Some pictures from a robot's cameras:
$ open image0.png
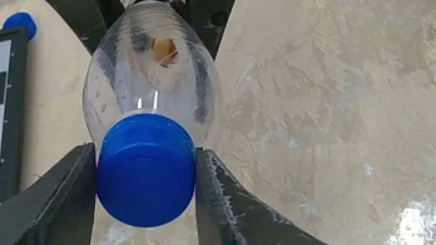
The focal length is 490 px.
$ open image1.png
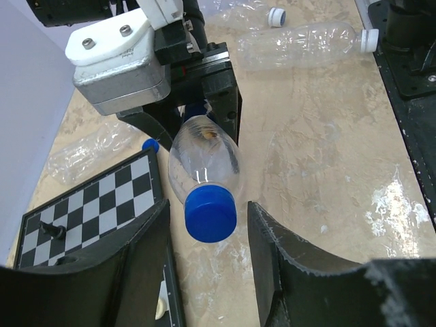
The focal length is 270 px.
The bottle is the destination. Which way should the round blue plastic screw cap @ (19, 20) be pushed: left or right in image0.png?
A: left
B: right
B

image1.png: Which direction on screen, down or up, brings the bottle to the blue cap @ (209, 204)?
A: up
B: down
B

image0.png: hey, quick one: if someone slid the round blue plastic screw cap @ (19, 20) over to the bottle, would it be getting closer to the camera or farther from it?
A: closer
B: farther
A

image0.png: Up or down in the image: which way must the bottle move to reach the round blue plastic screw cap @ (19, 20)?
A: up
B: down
A

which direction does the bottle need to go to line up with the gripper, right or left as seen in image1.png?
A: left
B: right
A

